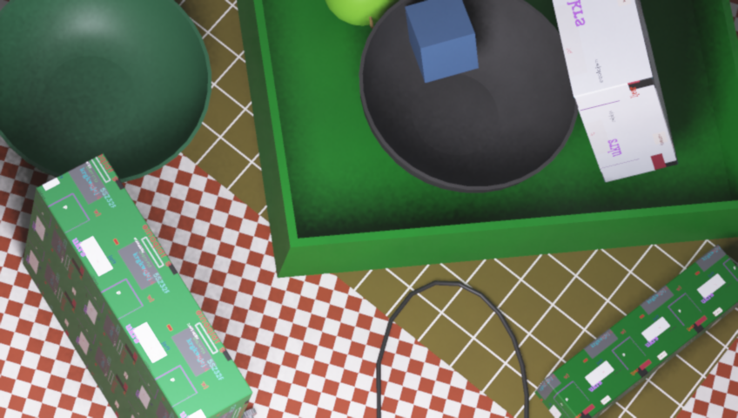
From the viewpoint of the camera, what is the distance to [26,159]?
2337mm

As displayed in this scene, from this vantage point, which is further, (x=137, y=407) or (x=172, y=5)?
(x=172, y=5)

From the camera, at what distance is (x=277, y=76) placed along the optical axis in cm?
245.4

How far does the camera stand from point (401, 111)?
2455mm

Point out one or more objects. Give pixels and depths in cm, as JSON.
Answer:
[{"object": "bowl", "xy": [101, 83], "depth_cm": 242.4}]

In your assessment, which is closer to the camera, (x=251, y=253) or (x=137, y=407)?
(x=137, y=407)

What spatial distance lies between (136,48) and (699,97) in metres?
0.48

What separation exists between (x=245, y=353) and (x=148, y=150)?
0.606 ft

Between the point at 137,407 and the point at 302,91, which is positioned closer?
the point at 137,407

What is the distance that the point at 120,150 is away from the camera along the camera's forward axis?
240.4 centimetres

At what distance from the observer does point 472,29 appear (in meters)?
2.40

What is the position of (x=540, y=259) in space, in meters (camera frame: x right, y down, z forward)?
(0.142, 0.041, 2.440)

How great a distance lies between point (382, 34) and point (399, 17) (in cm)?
2.1

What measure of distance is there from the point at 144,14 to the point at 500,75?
0.30 metres

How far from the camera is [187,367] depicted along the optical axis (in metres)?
2.17

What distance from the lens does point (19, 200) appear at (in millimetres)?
2381

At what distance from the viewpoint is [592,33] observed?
7.565 feet

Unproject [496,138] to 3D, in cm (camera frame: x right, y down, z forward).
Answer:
(10.6, -5.8, 246.2)
